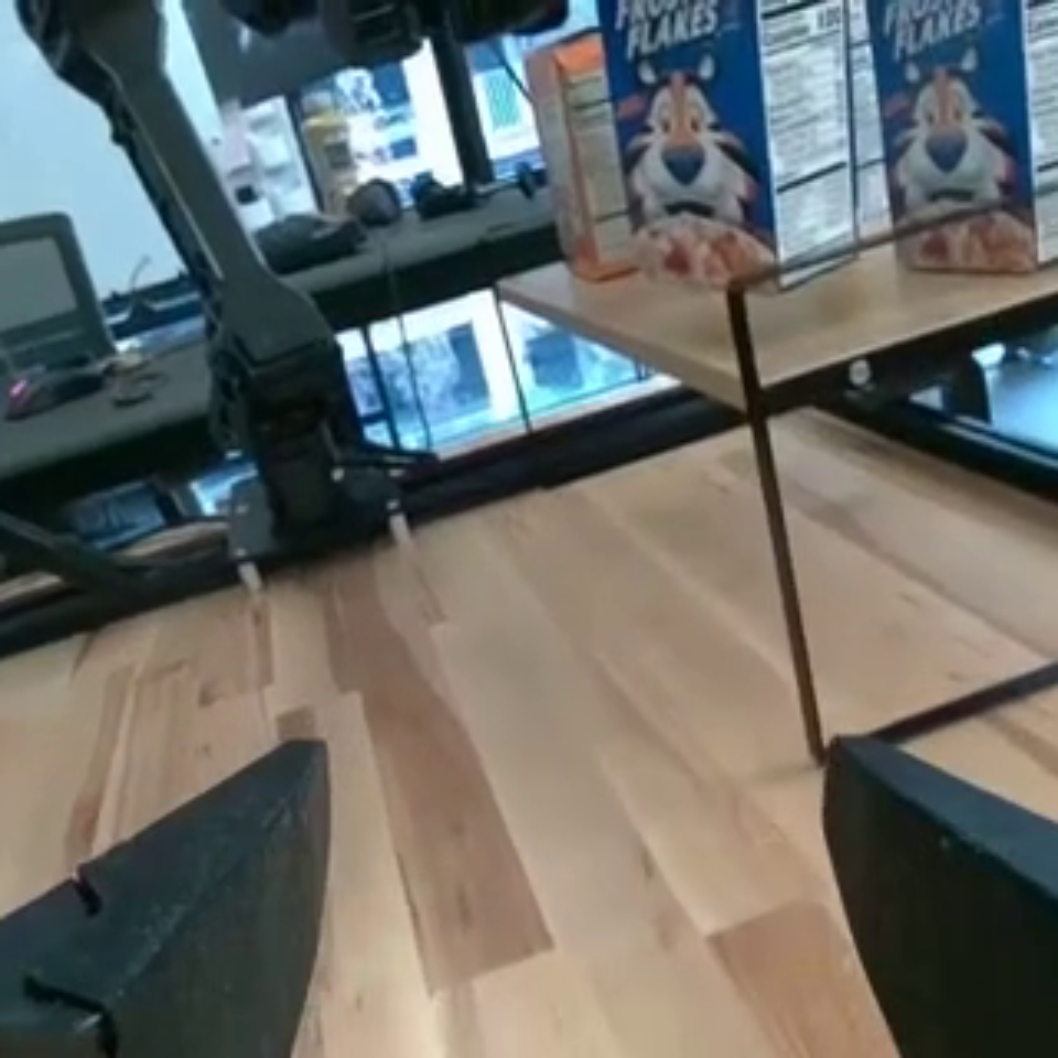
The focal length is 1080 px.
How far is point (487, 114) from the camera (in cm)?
150.2
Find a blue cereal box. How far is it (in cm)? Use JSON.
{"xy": [729, 94], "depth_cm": 34.1}
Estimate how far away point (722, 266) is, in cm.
37.3
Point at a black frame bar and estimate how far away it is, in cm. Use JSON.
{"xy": [824, 385], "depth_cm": 34.5}
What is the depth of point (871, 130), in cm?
35.1
